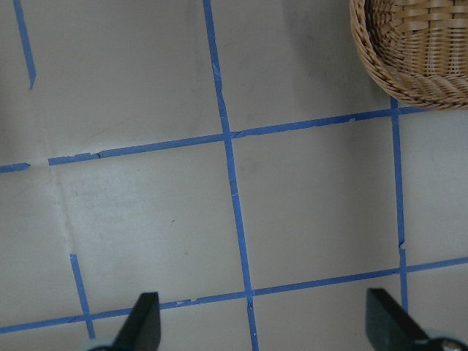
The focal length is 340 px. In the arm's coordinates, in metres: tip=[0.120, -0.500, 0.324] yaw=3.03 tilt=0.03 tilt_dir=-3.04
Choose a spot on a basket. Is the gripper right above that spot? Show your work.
Basket: at (412, 42)
Where the gripper would land: (237, 192)
Offset right in the image ≈ 0.234 m
Offset up in the image ≈ 0.195 m
Image right, in the arm's axes = (cos(yaw), sin(yaw)) = (cos(3.03), sin(3.03)) = (-0.994, 0.111)
Image up, in the arm's axes = (-sin(yaw), cos(yaw)) = (-0.111, -0.994)
Move = offset right * image right + offset up * image up = 0.234 * (-0.994, 0.111) + 0.195 * (-0.111, -0.994) = (-0.254, -0.168) m
Target = tip + move = (0.120, -0.500) + (-0.254, -0.168) = (-0.134, -0.668) m
Length of the move = sqrt((-0.254)^2 + (-0.168)^2) = 0.305 m
Lined up (within 0.02 m)? 0.305 >= 0.02, so no
